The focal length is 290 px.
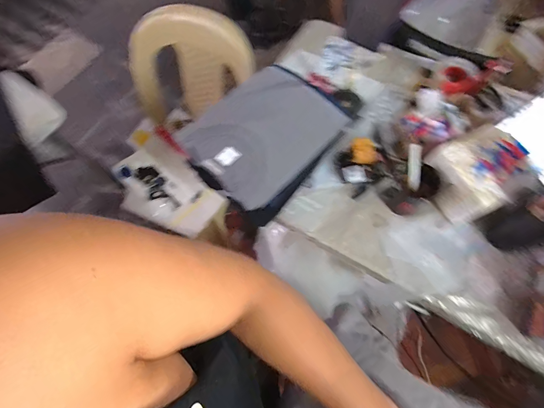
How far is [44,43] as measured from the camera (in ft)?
6.954

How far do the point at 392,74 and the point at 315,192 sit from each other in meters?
0.435

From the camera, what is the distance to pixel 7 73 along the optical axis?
85.6 centimetres

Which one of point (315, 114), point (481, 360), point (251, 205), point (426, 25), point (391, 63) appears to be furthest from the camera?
point (481, 360)

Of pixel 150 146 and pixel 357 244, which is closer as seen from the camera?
pixel 357 244

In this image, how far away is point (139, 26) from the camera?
0.941 m

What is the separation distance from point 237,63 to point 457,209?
79.1 centimetres

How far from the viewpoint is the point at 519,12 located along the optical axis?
0.879 meters

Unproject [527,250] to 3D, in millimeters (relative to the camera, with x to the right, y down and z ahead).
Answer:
(523, 95, 598)

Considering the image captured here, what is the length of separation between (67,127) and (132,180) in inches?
59.14

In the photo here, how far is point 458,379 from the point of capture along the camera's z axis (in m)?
1.215

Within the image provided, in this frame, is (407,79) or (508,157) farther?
(407,79)

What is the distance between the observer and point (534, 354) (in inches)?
21.80

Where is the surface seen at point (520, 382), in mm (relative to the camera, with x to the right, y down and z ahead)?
(912, 654, 1074)

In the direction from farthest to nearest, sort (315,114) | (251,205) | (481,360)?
(481,360), (315,114), (251,205)

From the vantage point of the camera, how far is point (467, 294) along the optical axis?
60.5 centimetres

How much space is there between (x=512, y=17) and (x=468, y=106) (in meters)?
0.434

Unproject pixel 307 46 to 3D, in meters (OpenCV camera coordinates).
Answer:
(0.110, -0.482, 0.894)

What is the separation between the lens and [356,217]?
2.132 ft

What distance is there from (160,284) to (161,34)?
98.5cm

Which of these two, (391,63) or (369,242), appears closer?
(369,242)

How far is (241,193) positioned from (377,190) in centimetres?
33.1

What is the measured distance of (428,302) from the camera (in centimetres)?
60.3
